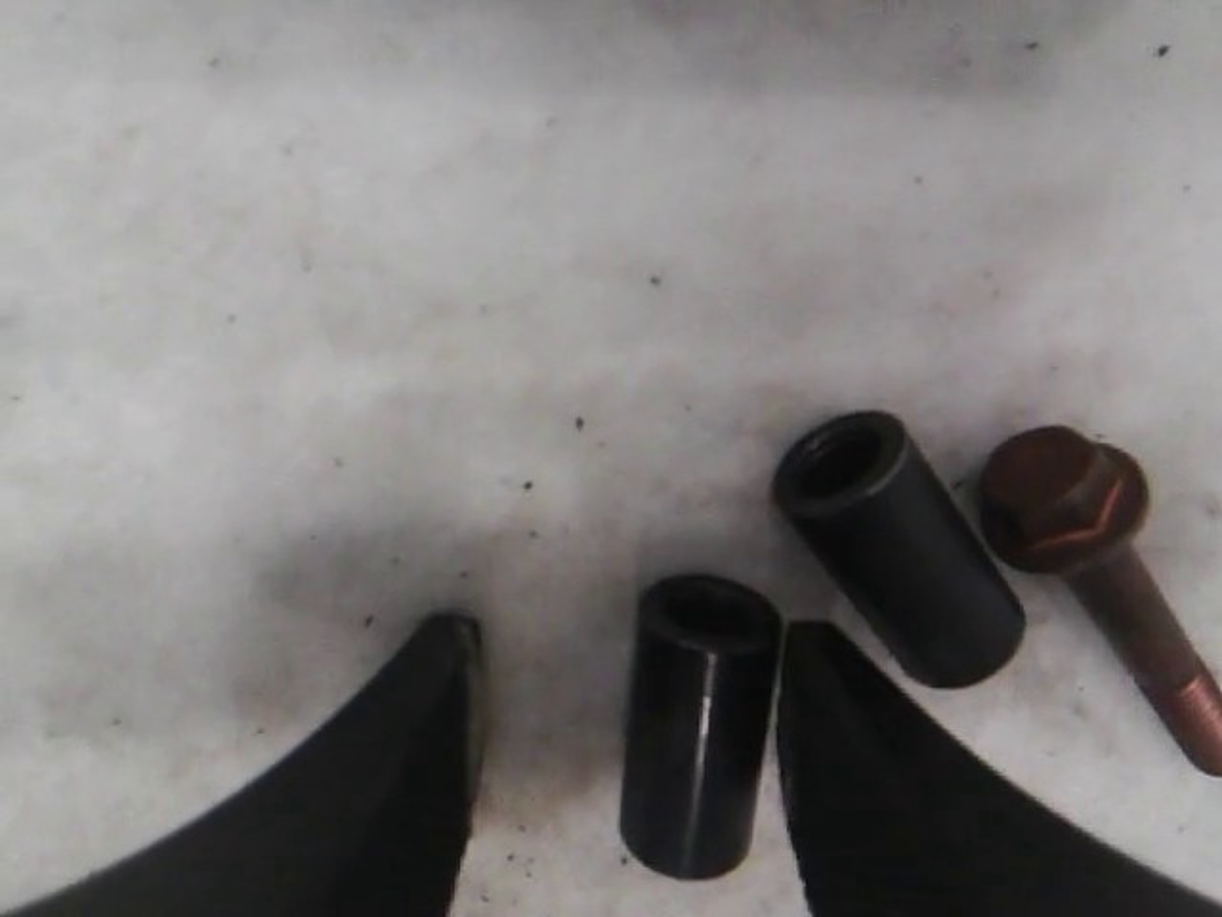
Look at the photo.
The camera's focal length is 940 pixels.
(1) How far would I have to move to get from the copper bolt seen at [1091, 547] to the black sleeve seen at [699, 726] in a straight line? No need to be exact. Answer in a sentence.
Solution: As the crow flies, the copper bolt to the black sleeve is 2 in.
